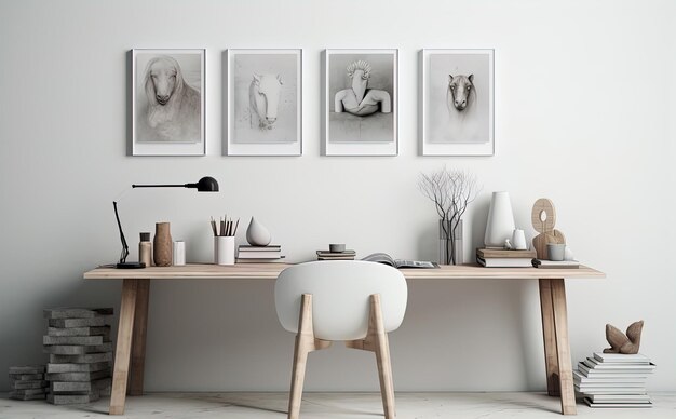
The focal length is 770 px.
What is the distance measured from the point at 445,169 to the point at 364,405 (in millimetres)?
1276

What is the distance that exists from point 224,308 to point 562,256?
174 centimetres

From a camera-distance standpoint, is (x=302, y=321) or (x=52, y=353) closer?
(x=302, y=321)

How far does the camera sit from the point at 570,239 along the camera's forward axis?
13.3ft

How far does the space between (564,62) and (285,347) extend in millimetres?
2095

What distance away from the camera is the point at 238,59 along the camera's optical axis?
403 cm

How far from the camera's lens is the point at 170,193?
4062 millimetres

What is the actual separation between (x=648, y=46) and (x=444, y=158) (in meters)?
1.22

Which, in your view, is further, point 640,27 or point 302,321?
point 640,27

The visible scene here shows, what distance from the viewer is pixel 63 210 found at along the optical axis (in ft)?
13.3

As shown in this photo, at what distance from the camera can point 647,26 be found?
405 centimetres

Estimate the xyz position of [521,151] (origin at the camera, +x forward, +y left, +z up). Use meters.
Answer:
(4.06, -0.96, 0.30)

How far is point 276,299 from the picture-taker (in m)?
3.22

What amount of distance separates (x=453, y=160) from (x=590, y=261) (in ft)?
2.95

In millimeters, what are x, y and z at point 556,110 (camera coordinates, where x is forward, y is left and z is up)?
(4066, -1150, 520)

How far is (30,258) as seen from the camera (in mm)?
4062

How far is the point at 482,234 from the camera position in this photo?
4066 millimetres

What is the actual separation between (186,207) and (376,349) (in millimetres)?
1429

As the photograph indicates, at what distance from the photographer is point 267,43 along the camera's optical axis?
405 cm

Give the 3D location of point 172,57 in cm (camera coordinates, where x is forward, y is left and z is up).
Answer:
(402, 86, 79)

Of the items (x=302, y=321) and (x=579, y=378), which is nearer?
(x=302, y=321)
